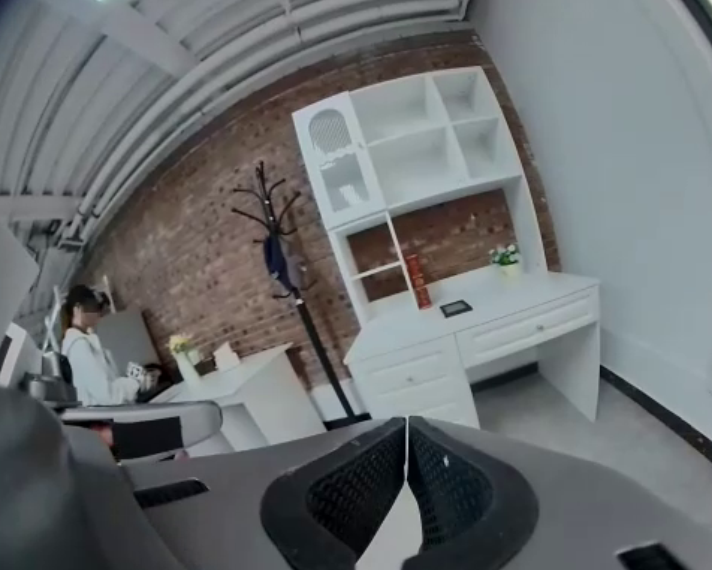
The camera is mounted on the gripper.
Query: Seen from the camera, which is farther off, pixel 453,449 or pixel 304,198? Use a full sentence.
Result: Seen from the camera, of pixel 453,449 and pixel 304,198 the further one is pixel 304,198.
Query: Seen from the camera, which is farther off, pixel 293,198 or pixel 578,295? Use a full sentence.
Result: Seen from the camera, of pixel 293,198 and pixel 578,295 the further one is pixel 293,198.
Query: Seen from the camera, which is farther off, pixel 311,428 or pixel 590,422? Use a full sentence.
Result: Seen from the camera, of pixel 311,428 and pixel 590,422 the further one is pixel 311,428.
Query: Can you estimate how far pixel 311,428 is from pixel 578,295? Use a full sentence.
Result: The Euclidean distance from pixel 578,295 to pixel 311,428 measures 65.3 inches.
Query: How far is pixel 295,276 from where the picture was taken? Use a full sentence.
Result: Relative to the camera, pixel 295,276 sits at a depth of 46.8 inches.
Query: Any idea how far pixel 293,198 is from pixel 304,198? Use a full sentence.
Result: Pixel 304,198 lies at a distance from pixel 293,198 of about 9.9 inches.
